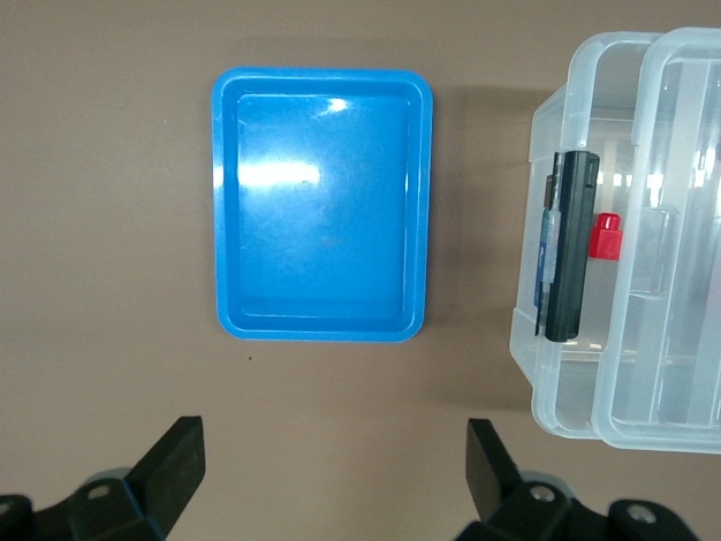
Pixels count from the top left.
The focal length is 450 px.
Please compute the straight-line distance between the spot at pixel x=391, y=122 and the blue tray at x=323, y=204.
Roughly 0.133 m in a straight line.
Camera distance of the blue tray at x=323, y=204?
The blue tray at x=323, y=204 sits about 0.576 m away.
What's the distance to the spot at pixel x=391, y=122 from the camera position?
The spot at pixel x=391, y=122 sits about 0.561 m away.
So how far is the spot at pixel x=549, y=372 from the spot at pixel x=589, y=419?
Roughly 0.095 m in a straight line.
Compared with the spot at pixel x=589, y=419, is the spot at pixel x=199, y=103 closer to the camera? Answer yes or no.
No.
Give me the range from the camera to the spot at pixel x=67, y=276.
Depth: 0.592 m.
